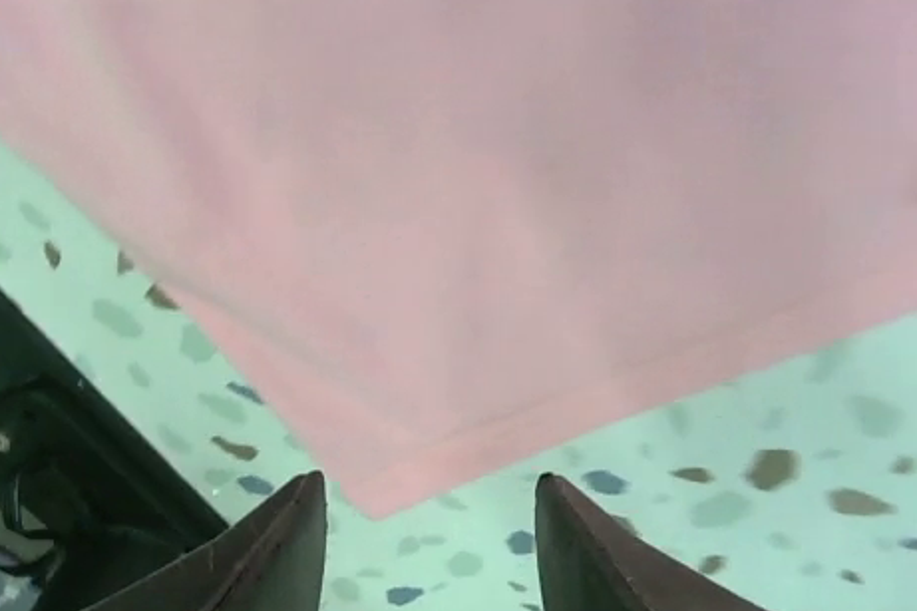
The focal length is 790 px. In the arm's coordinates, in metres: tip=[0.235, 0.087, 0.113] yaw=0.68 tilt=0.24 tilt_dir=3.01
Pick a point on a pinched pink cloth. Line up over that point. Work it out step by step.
Pinched pink cloth: pixel (492, 178)
Going straight down, the gripper lands at: (491, 226)
Error right in the picture ≈ 0.000 m
Error up in the picture ≈ 0.016 m
Picture right, in the arm's axes = (cos(yaw), sin(yaw)) = (cos(0.68), sin(0.68)) = (0.778, 0.629)
Picture up, in the arm's axes = (-sin(yaw), cos(yaw)) = (-0.629, 0.778)
Move = error right × picture right + error up × picture up = 0.000 × (0.778, 0.629) + 0.016 × (-0.629, 0.778) = (-0.010, 0.012) m
New position = tip + move = (0.235, 0.087) + (-0.010, 0.012) = (0.225, 0.099) m
Length of the move = √((-0.010)² + 0.012²) = 0.016 m
Already lined up (within 0.02 m)? 0.016 < 0.02, so yes
